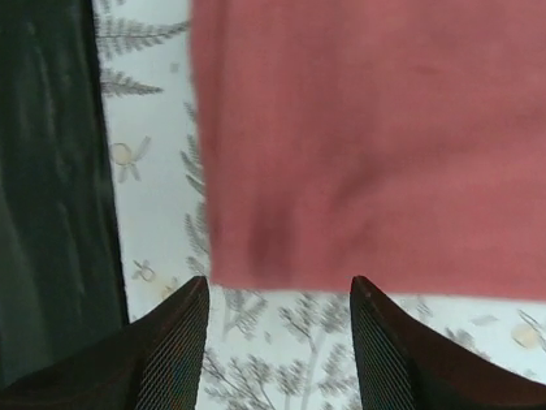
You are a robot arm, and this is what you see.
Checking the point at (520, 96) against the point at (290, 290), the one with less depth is the point at (520, 96).
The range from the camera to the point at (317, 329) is 214 millimeters.
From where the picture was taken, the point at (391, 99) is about 182 millimeters away.
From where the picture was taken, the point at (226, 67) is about 187 millimeters away.
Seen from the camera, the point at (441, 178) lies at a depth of 188 millimeters.
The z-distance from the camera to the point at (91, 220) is 214 millimeters.
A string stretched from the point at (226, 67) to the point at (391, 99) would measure 61 millimeters.
